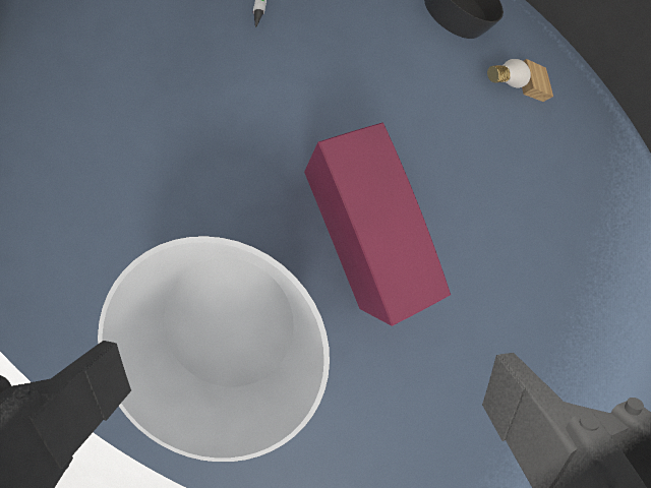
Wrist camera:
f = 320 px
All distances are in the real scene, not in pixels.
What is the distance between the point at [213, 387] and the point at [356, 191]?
6 in
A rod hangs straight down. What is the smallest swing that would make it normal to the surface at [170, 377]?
82°
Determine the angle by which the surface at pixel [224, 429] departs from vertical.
3°
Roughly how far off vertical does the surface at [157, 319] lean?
10°
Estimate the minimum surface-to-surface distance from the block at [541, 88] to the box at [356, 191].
8 in
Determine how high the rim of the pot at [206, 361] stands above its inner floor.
3 in
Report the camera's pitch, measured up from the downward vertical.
11°
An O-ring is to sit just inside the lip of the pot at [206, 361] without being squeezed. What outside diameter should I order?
4 in
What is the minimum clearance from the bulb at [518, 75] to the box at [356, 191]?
6 in
